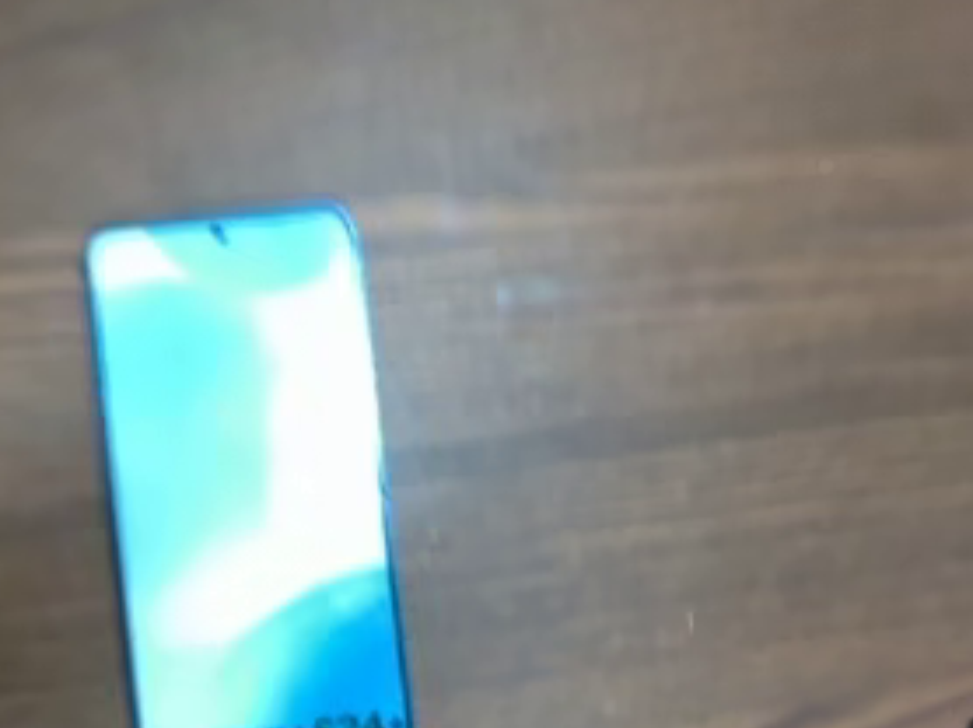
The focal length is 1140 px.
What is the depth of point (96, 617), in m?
0.31
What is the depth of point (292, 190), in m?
0.33
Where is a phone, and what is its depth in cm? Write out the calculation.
Position in the image: (250, 495)
Endpoints: (111, 519), (386, 491)
Size in the image = √((386 - 111)² + (519 - 491)²) = 276 px
True size ≈ 7.5 cm
Distance from the camera = focal length × true size / size in the image = 1140 × 7.5 / 276 = 31.0 cm
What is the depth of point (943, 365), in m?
0.34
